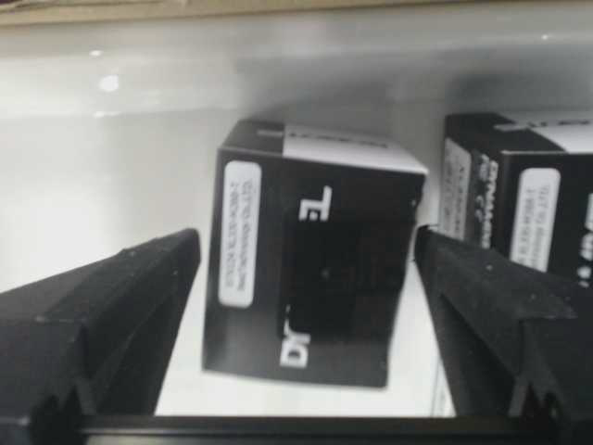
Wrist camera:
what length is the black box @ [311, 255] -> 65 millimetres
how wide is the black box @ [311, 255], more than 28 millimetres? -> Yes
depth from camera for the black box @ [311, 255] -> 139 millimetres
